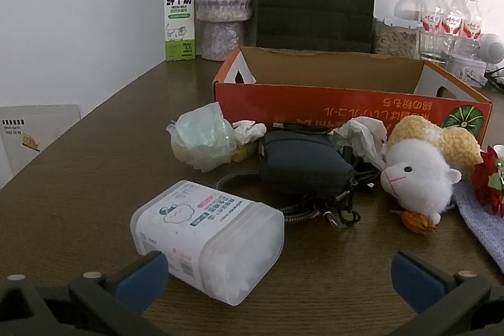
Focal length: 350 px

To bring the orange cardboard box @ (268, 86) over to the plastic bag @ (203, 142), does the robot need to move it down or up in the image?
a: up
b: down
b
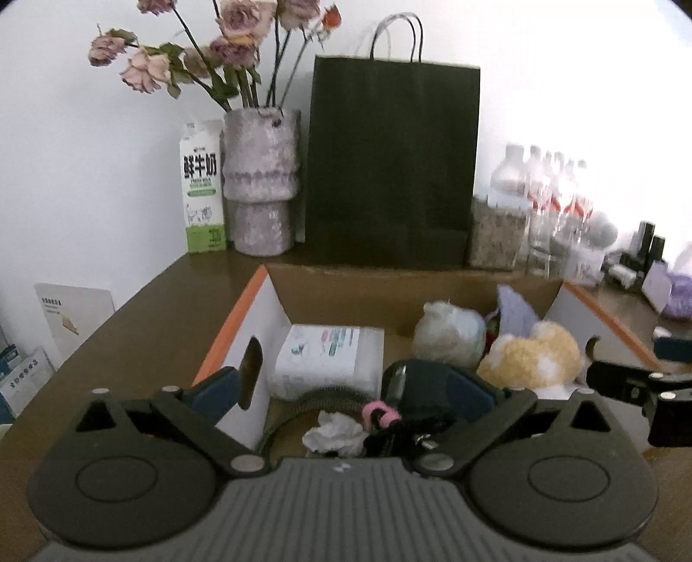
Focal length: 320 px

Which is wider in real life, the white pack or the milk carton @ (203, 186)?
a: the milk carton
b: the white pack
a
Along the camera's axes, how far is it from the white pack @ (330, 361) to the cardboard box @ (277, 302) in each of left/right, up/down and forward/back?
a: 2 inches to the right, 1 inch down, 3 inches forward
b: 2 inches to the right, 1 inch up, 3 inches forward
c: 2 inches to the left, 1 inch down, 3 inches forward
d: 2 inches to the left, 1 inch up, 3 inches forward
d
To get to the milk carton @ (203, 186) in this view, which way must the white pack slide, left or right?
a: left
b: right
a
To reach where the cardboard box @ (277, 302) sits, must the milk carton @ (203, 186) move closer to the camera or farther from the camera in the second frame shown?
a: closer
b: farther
a
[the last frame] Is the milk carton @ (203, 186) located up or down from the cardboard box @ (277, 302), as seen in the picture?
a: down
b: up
b
